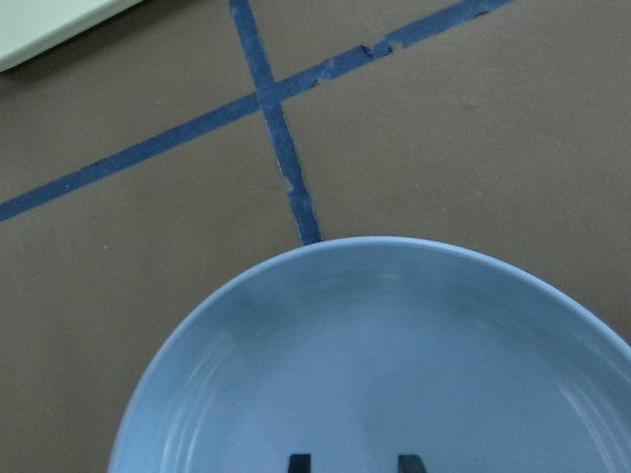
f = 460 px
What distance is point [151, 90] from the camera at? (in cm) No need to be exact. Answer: approximately 23 cm
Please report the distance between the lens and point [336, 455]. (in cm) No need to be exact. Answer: approximately 17 cm
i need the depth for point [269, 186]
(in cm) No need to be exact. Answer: approximately 20 cm
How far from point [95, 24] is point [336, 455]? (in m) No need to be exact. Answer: approximately 0.24 m
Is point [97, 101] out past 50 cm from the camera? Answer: no
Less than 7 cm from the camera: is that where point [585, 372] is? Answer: no
